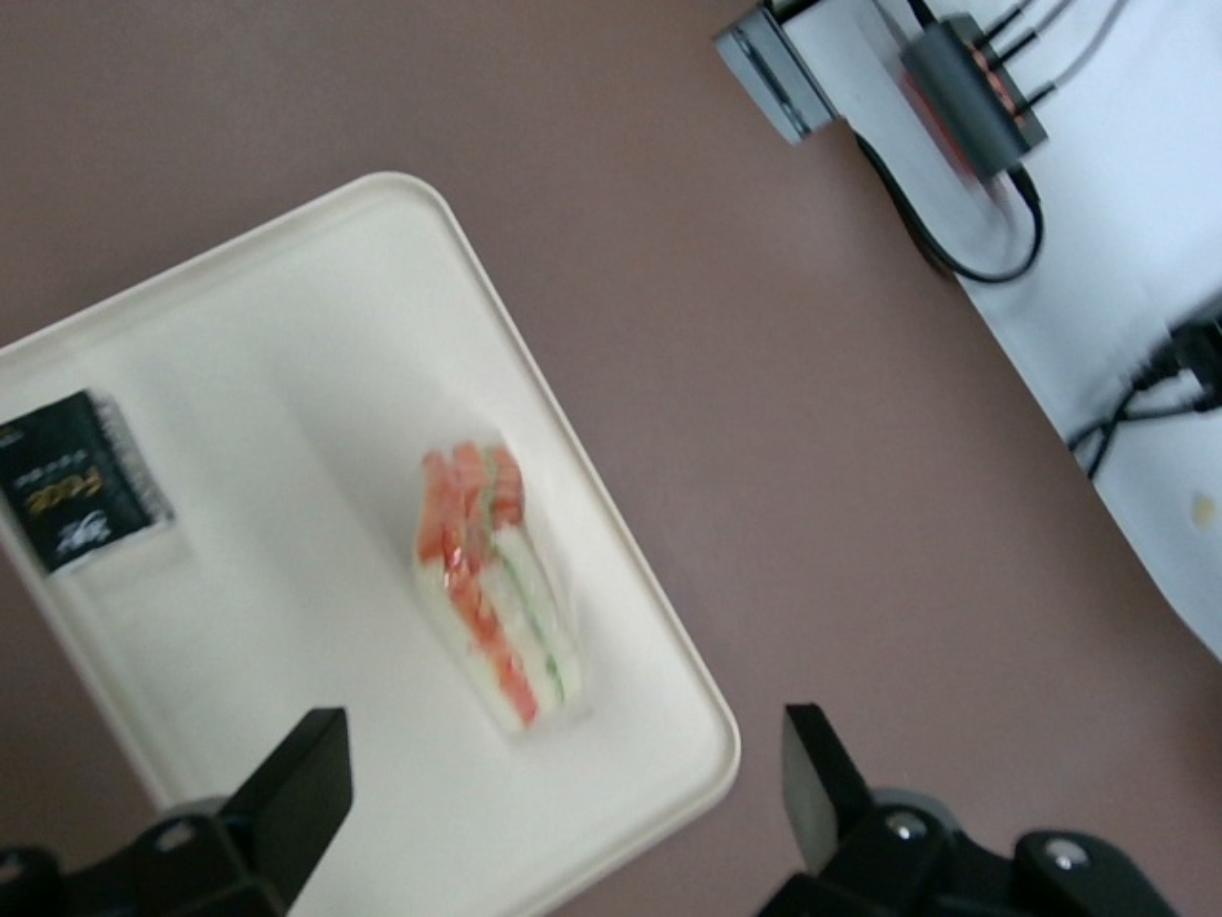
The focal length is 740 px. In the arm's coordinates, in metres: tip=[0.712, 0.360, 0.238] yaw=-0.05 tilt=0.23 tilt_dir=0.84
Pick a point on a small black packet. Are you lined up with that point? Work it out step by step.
Small black packet: at (77, 482)
Going straight down, the gripper lands at: (540, 585)
Offset right in the picture ≈ -0.217 m
Offset up in the picture ≈ 0.056 m
Picture right, in the arm's axes = (cos(yaw), sin(yaw)) = (cos(-0.05), sin(-0.05)) = (0.999, -0.050)
Picture up, in the arm's axes = (-sin(yaw), cos(yaw)) = (0.050, 0.999)
Move = offset right × picture right + offset up × picture up = -0.217 × (0.999, -0.050) + 0.056 × (0.050, 0.999) = (-0.214, 0.067) m
New position = tip + move = (0.712, 0.360) + (-0.214, 0.067) = (0.498, 0.427) m
Distance to move = √((-0.214)² + 0.067²) = 0.224 m
Lined up (within 0.02 m)? 0.224 ≥ 0.02, so no
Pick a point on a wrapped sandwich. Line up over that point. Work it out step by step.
Wrapped sandwich: at (495, 581)
Going straight down, the gripper lands at: (540, 585)
Offset right in the picture ≈ -0.022 m
Offset up in the picture ≈ 0.005 m
Picture right, in the arm's axes = (cos(yaw), sin(yaw)) = (cos(-0.05), sin(-0.05)) = (0.999, -0.050)
Picture up, in the arm's axes = (-sin(yaw), cos(yaw)) = (0.050, 0.999)
Move = offset right × picture right + offset up × picture up = -0.022 × (0.999, -0.050) + 0.005 × (0.050, 0.999) = (-0.022, 0.006) m
New position = tip + move = (0.712, 0.360) + (-0.022, 0.006) = (0.690, 0.366) m
Distance to move = √((-0.022)² + 0.006²) = 0.023 m
Lined up before moving (within 0.02 m)? 0.023 ≥ 0.02, so no
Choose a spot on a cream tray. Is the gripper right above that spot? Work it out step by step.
Cream tray: at (287, 438)
Going straight down, the gripper lands at: (540, 585)
Offset right in the picture ≈ -0.129 m
Offset up in the picture ≈ 0.079 m
Picture right, in the arm's axes = (cos(yaw), sin(yaw)) = (cos(-0.05), sin(-0.05)) = (0.999, -0.050)
Picture up, in the arm's axes = (-sin(yaw), cos(yaw)) = (0.050, 0.999)
Move = offset right × picture right + offset up × picture up = -0.129 × (0.999, -0.050) + 0.079 × (0.050, 0.999) = (-0.125, 0.085) m
New position = tip + move = (0.712, 0.360) + (-0.125, 0.085) = (0.587, 0.445) m
Distance to move = √((-0.125)² + 0.085²) = 0.151 m
Lined up (within 0.02 m)? 0.151 ≥ 0.02, so no
